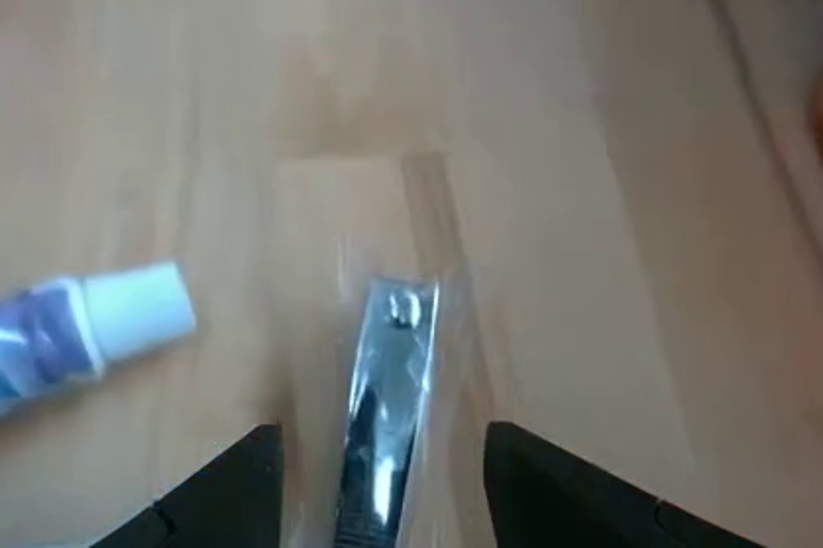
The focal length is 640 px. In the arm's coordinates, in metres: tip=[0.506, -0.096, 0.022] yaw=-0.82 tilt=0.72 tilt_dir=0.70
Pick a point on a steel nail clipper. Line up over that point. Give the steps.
Steel nail clipper: pixel (370, 482)
Where the gripper would land: (388, 479)
Gap right in the picture ~ -0.004 m
Gap up in the picture ~ -0.001 m
Picture right, in the arm's axes = (cos(yaw), sin(yaw)) = (cos(-0.82), sin(-0.82)) = (0.682, -0.731)
Picture up, in the arm's axes = (-sin(yaw), cos(yaw)) = (0.731, 0.682)
Move = gap right * picture right + gap up * picture up = -0.004 * (0.682, -0.731) + (-0.001) * (0.731, 0.682) = (-0.003, 0.002) m
Goal = tip + move = (0.506, -0.096) + (-0.003, 0.002) = (0.503, -0.094) m
Length of the move = sqrt((-0.003)**2 + 0.002**2) = 0.004 m
Lined up to begin with (within 0.02 m)? 0.004 < 0.02, so yes
